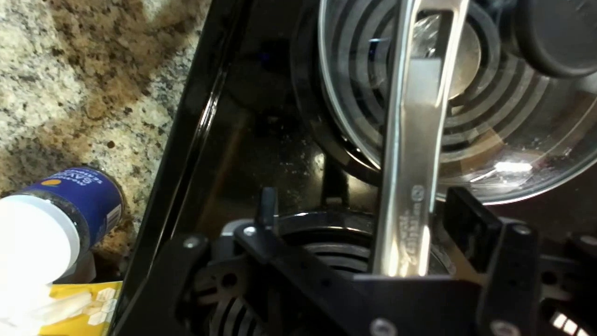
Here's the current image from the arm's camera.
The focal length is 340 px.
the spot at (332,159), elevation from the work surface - 2.1 inches.
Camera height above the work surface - 11.5 inches.
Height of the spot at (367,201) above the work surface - 2.1 inches.
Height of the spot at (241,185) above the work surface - 2.1 inches.
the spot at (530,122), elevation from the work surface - 2.7 inches.
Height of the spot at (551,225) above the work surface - 2.0 inches.
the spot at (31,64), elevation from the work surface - 0.0 inches.
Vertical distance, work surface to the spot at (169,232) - 2.3 inches.
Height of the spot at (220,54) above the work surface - 2.4 inches.
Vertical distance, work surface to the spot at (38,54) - 0.0 inches.
